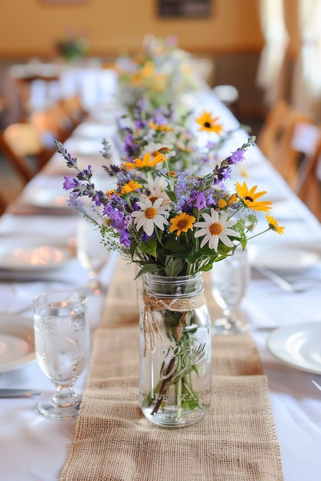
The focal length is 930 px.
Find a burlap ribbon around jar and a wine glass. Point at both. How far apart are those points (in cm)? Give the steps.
Burlap ribbon around jar: at (162, 306), depth ≈ 107.0 cm
Wine glass: at (61, 347), depth ≈ 112.4 cm
Gap in the image plane ≈ 13.3 cm
Depth gap = 112.4 − 107.0 = 5.4 cm
Distance = √(gap in the image plane² + depth gap²) = √(13.3² + 5.4²) = 14.4 cm
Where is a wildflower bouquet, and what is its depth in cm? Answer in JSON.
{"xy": [172, 252], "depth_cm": 106.4}
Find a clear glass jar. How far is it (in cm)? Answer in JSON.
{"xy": [175, 352], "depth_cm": 107.8}
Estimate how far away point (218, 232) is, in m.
1.019
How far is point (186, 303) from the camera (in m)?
1.072
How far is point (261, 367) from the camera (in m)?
1.245
